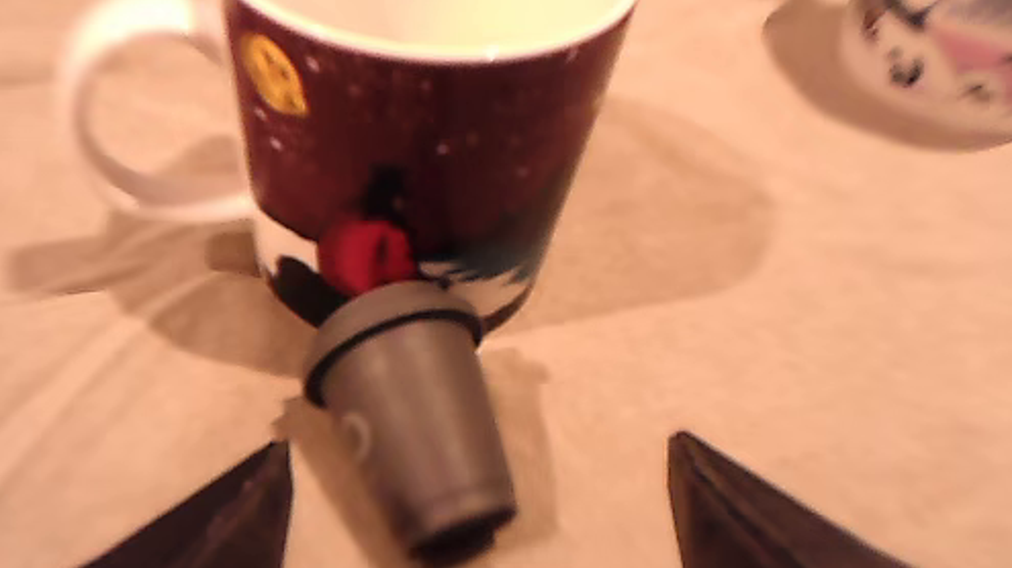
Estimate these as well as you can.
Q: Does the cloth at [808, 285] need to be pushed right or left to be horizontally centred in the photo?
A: left
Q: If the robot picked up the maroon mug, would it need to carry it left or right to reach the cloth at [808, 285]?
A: right
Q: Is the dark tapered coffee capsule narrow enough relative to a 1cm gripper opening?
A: no
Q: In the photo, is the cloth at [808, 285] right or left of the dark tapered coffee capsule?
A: right
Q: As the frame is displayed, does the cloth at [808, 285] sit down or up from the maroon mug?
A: down
